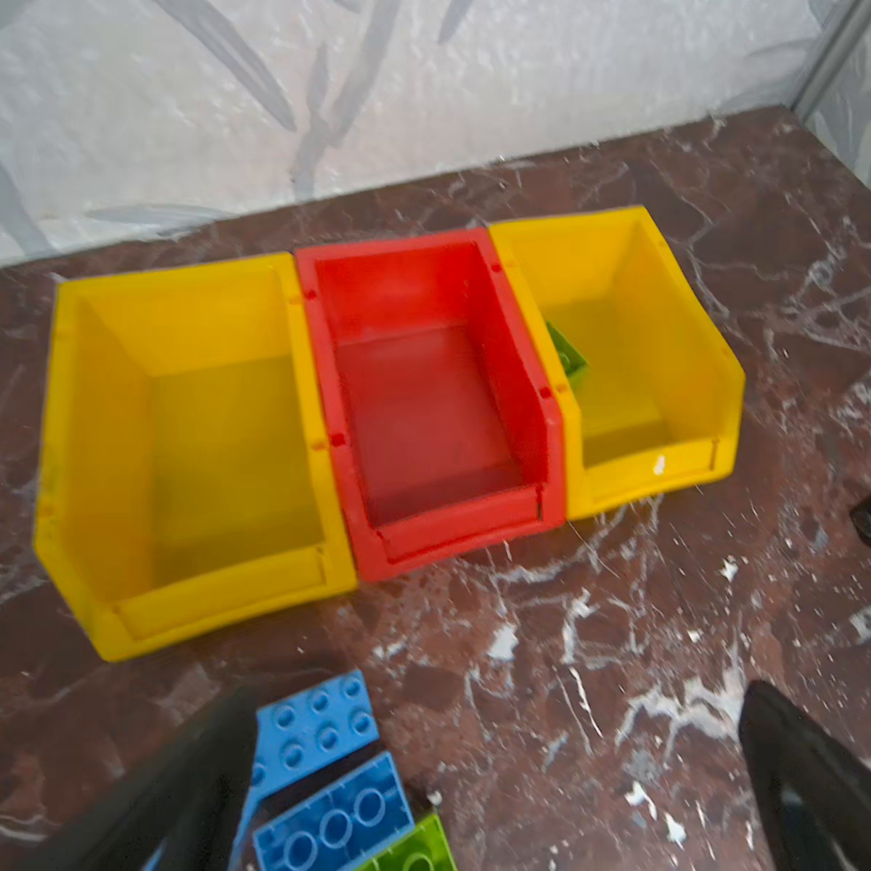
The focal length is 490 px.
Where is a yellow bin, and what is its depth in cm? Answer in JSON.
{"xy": [188, 509], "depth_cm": 29.2}
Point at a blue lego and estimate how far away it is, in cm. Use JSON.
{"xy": [357, 814], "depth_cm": 22.4}
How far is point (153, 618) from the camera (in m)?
0.235
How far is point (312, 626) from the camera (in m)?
0.277
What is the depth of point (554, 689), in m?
0.278
